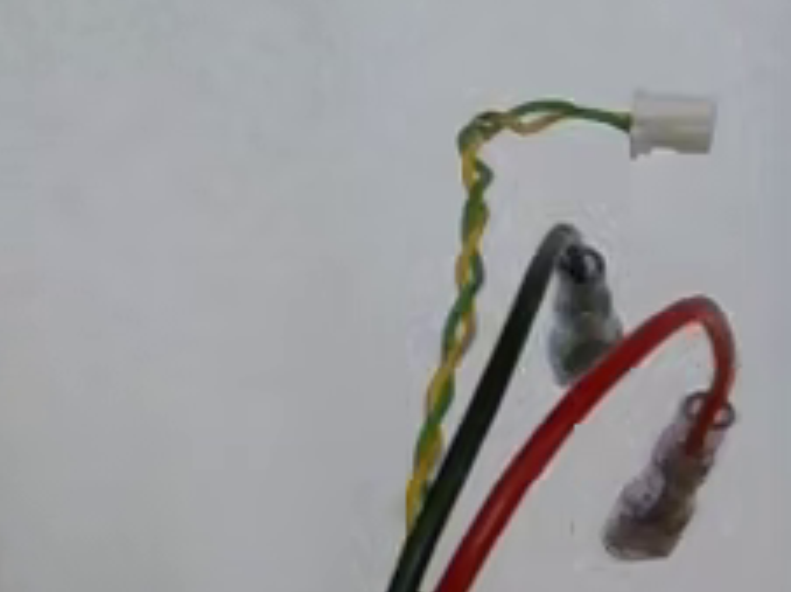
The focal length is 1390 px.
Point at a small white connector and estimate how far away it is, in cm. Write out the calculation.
Pixel: (656, 124)
Edge pixels: (631, 126), (715, 126)
Apparent size = 715 - 631 = 84 px
Actual size ~ 1.3 cm
Depth = focal length * actual size / apparent size = 1390 * 1.3 / 84 = 21.5 cm
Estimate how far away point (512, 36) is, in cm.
21.2
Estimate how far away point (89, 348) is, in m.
0.225
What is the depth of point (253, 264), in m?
0.221
